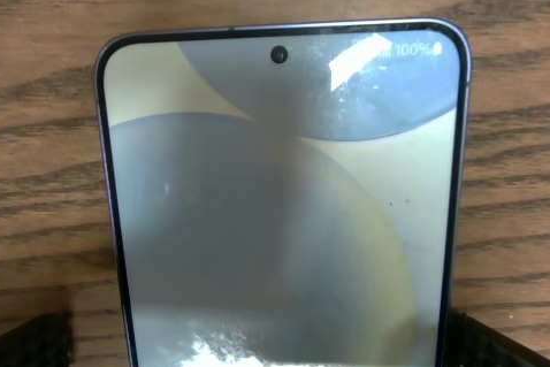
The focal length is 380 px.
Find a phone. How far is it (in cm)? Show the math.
Position in the image: (283, 128)
Edge pixels: (112, 215), (456, 215)
Span in the image = 456 - 112 = 344 px
Actual span ≈ 8.1 cm
Depth = focal length · actual span / span in the image = 380 · 8.1 / 344 = 8.9 cm
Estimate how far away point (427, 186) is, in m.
0.086
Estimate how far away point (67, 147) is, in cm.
8.7
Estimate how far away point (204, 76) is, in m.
0.080
